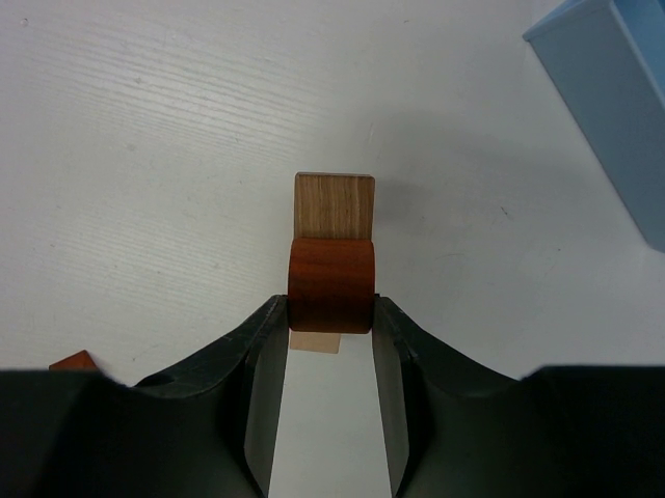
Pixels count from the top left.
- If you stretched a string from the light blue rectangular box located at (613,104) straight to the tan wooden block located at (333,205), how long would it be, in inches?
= 6.6
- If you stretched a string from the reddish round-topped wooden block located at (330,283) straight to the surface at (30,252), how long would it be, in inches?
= 8.7
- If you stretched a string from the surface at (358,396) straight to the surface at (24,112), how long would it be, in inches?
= 11.0
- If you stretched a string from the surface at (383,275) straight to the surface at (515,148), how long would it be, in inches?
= 4.5
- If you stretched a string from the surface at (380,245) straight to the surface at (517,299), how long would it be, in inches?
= 4.1
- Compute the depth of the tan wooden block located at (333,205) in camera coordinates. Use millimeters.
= 154
